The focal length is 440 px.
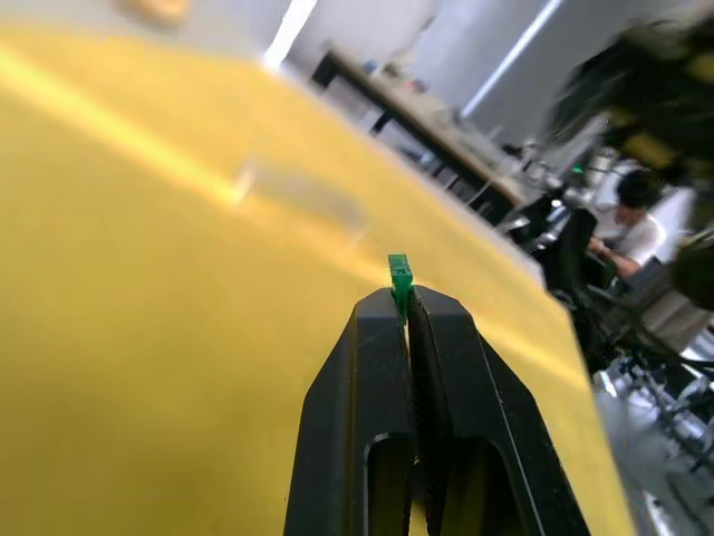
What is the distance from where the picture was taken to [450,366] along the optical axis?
0.07 metres

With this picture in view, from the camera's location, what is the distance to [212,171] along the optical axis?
0.923 ft

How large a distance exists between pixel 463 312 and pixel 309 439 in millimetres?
35

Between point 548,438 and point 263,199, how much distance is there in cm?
25.6

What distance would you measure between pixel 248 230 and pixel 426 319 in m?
0.19

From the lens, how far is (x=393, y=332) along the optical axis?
7.3 centimetres

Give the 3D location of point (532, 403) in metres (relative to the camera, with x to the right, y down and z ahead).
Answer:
(0.026, 0.020, 0.065)

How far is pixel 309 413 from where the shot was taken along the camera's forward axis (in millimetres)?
63

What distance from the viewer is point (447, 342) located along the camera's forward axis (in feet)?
0.23

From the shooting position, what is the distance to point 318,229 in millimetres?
307

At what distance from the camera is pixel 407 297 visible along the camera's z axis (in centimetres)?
9.3

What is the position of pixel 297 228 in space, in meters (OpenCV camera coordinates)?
(-0.037, -0.028, 0.289)

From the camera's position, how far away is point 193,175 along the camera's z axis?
10.43 inches

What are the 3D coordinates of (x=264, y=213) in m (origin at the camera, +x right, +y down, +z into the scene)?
(-0.056, -0.036, 0.279)

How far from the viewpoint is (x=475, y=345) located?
0.07 meters
